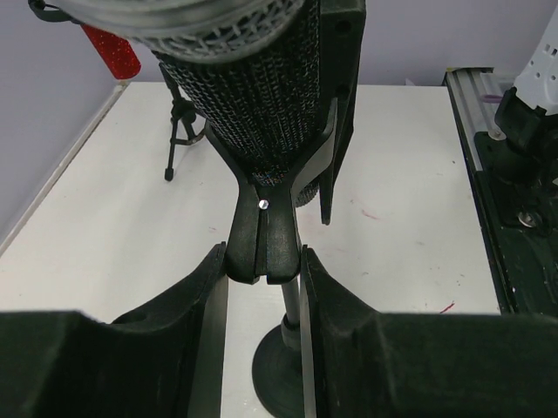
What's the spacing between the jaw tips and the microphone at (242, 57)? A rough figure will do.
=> 9 cm
